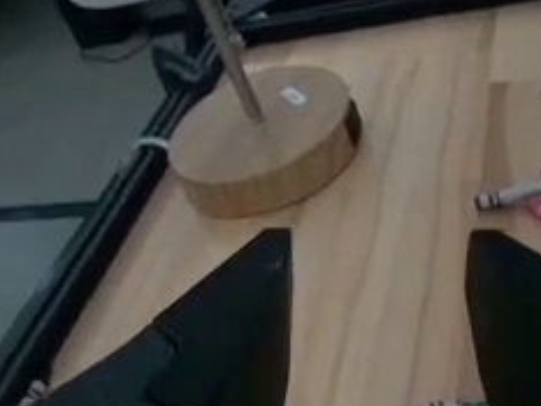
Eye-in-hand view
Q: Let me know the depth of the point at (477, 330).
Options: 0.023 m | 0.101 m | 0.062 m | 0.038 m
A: 0.101 m
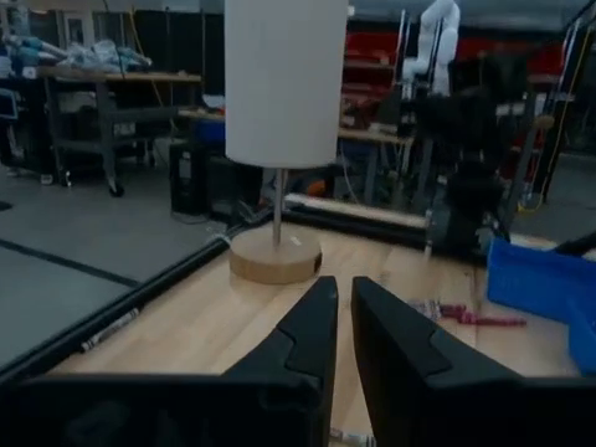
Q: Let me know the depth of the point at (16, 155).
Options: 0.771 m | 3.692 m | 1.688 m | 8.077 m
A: 3.692 m
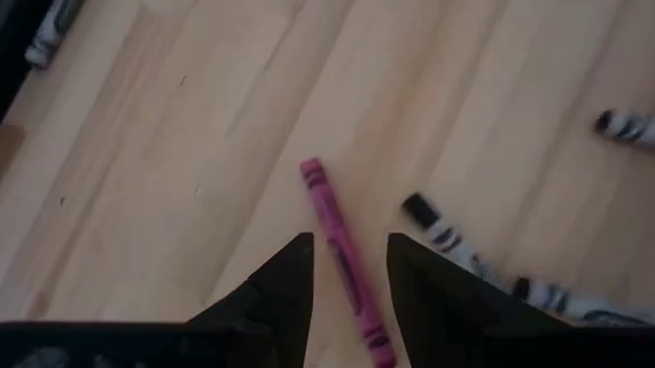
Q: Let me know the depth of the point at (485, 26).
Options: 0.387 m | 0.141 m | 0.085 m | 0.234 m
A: 0.141 m
